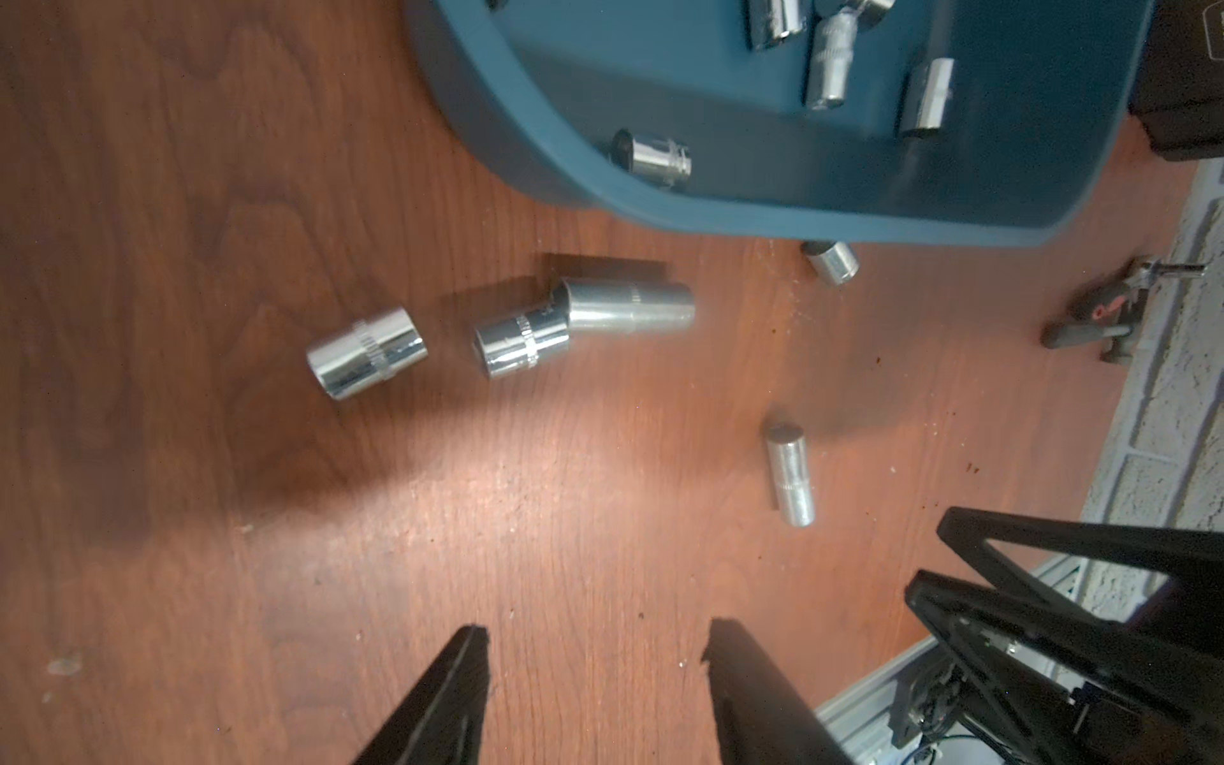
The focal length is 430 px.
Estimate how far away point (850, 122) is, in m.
0.181
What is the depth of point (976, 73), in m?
0.185
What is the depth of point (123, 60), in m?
0.087
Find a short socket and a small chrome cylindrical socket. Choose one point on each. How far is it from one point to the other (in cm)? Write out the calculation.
Short socket: pixel (529, 338), depth ≈ 12.2 cm
Small chrome cylindrical socket: pixel (354, 359), depth ≈ 10.4 cm
Gap across the image ≈ 4.0 cm
Depth gap = 12.2 - 10.4 = 1.8 cm
Distance = sqrt(gap across the image^2 + depth gap^2) = sqrt(4.0^2 + 1.8^2) = 4.4 cm
